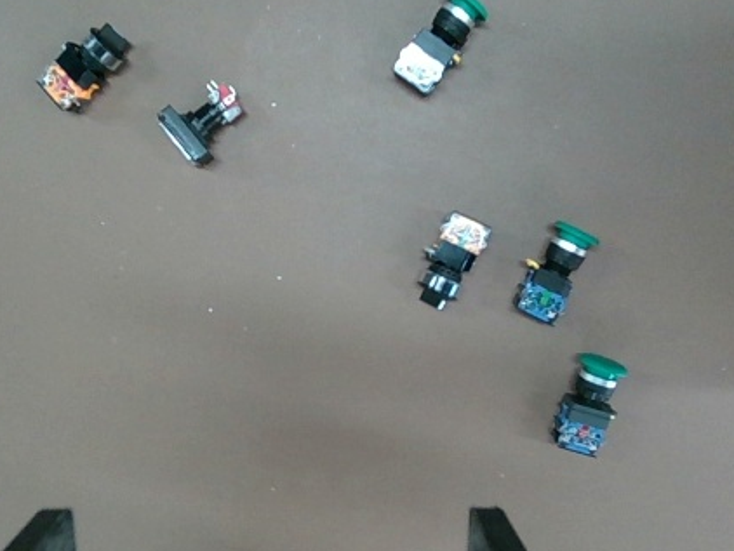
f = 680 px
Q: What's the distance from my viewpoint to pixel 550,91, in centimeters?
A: approx. 55.8 centimeters
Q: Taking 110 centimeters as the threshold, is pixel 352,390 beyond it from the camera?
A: no
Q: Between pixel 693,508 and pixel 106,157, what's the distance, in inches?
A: approx. 23.2 inches
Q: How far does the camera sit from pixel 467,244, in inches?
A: approx. 21.7 inches
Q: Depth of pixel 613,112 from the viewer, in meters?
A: approx. 0.558 meters
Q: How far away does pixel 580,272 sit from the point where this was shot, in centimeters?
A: approx. 57.2 centimeters
